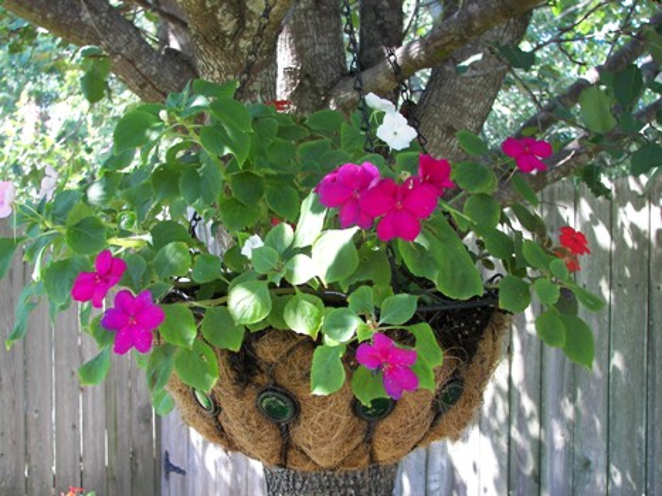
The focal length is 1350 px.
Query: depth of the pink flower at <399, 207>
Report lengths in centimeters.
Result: 111.8cm.
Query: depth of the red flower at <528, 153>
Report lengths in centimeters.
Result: 137.2cm.
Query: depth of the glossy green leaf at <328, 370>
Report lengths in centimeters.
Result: 115.2cm.
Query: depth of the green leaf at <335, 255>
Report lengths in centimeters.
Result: 114.2cm.
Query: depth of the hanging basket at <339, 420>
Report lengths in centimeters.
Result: 138.7cm.
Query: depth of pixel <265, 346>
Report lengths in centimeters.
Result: 135.0cm.
